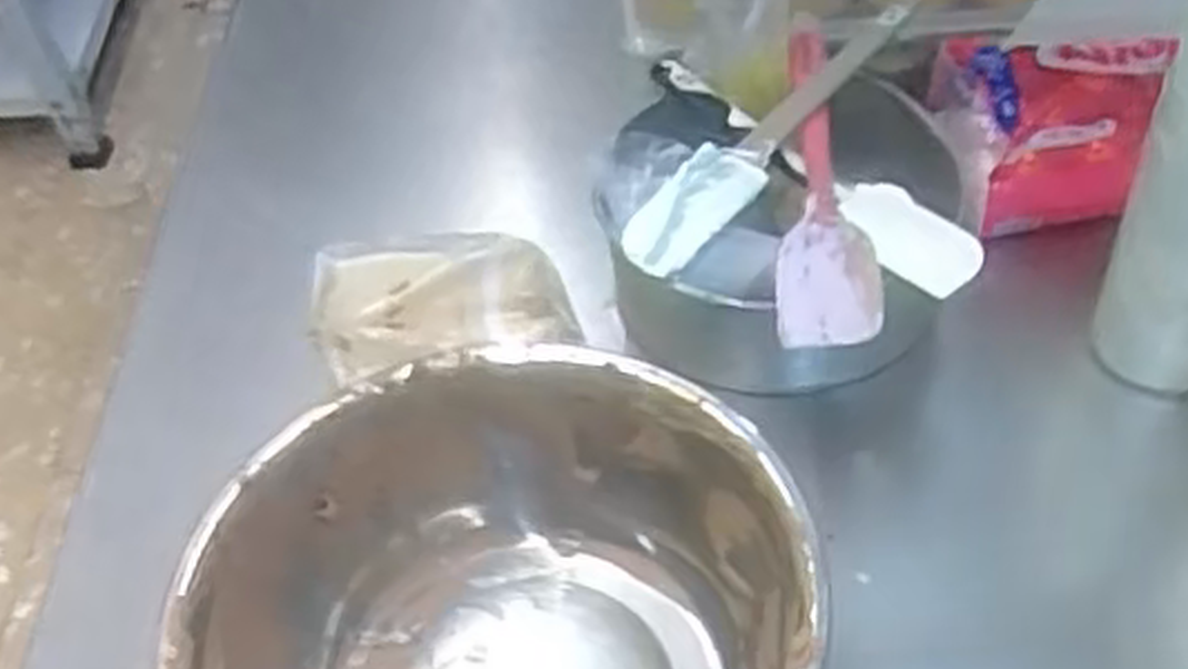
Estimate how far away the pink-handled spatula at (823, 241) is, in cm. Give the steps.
Endpoints: (815, 28), (813, 348)
True size: about 17.8 cm
Apparent size = sqrt((815 - 813)^2 + (348 - 28)^2) = 320 px
Focal length: about 1280 px
Distance = focal length * true size / apparent size = 1280 * 17.8 / 320 = 71.2 cm
